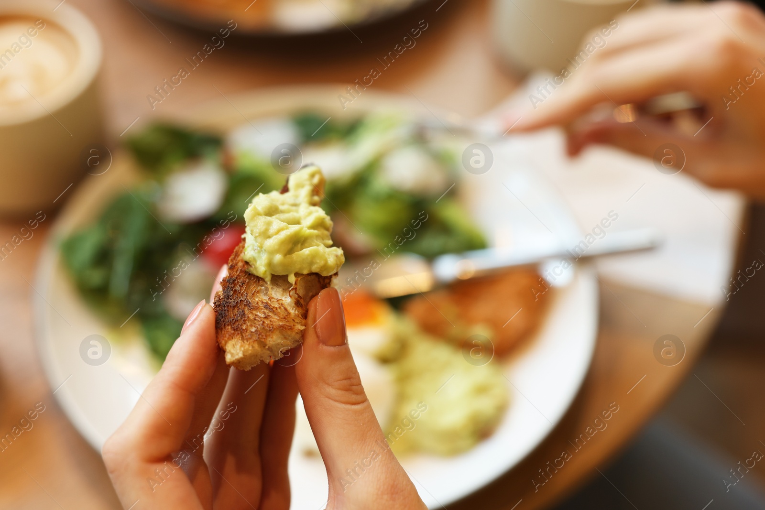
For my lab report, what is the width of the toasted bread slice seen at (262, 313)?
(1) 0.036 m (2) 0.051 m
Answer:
1
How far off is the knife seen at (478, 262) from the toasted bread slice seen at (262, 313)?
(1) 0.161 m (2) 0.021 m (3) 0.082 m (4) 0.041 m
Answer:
1
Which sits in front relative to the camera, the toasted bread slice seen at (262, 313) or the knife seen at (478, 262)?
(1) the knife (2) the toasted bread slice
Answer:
2
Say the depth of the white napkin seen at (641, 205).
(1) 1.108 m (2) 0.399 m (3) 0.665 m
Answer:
2
